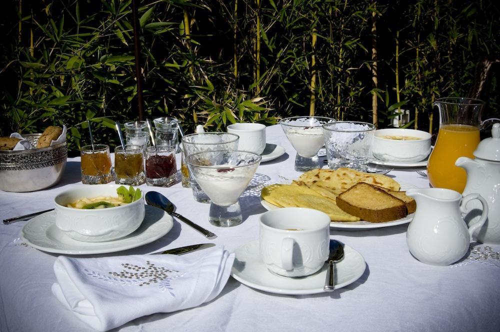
(1) How long is the glass pitcher of orange juice in actual size? In centimetres, please.
Solution: It measures roughly 17 cm.
(2) Let me know the length of the plate of crepes at <346, 198>. In centimetres, please.
Solution: 27 cm end to end.
(3) What's your best estimate of how long the crepe at <345, 179> is? In centimetres, please.
Solution: Probably 19 cm.
(4) What distance separates the crepe at <345, 179> from the camera? In centimetres, please.
Solution: Depth: 133 cm.
(5) how long is the thing, the white bowl of porridge at <97, 213>
In centimetres, please.
Solution: It measures roughly 14 cm.
